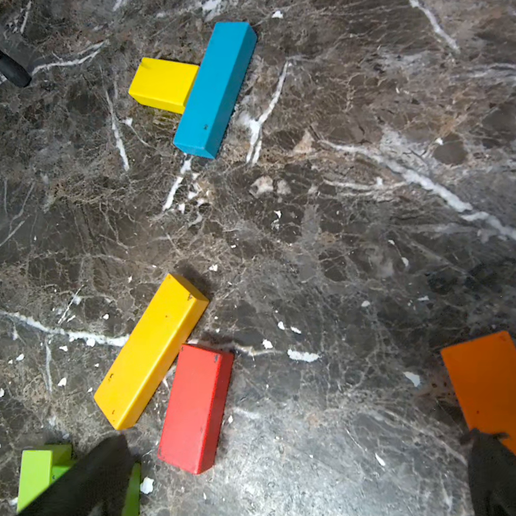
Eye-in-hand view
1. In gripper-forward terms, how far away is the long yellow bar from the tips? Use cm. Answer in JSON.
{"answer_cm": 10.2}
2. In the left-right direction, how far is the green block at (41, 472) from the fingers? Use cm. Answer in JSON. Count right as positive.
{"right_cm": -16.5}
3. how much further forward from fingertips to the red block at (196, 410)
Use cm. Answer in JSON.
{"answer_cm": 7.3}
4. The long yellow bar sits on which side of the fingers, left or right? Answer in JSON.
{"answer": "left"}
